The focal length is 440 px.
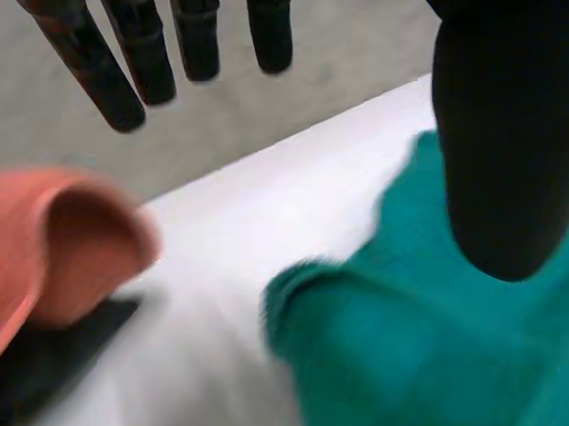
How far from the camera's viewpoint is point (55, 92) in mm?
550

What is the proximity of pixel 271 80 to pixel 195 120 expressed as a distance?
0.137 meters

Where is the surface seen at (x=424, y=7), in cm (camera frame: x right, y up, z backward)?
(25.3, 37.2, -78.5)

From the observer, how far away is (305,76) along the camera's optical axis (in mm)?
706

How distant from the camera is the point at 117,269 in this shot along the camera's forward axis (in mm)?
279

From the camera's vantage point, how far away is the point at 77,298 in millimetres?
255

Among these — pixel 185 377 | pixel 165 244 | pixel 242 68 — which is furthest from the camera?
pixel 242 68

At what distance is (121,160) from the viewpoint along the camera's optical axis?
0.606 metres

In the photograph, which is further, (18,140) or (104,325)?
(18,140)

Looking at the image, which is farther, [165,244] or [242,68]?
[242,68]

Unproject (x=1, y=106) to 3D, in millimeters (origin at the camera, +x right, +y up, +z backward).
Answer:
(-348, 132, -526)

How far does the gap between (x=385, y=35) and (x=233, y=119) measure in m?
0.318

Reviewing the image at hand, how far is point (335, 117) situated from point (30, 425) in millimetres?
602

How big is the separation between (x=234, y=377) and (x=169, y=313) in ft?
0.301

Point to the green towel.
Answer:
[431, 374]

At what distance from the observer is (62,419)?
25.5cm

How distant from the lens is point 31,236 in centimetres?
21.4

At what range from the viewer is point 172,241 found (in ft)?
1.537
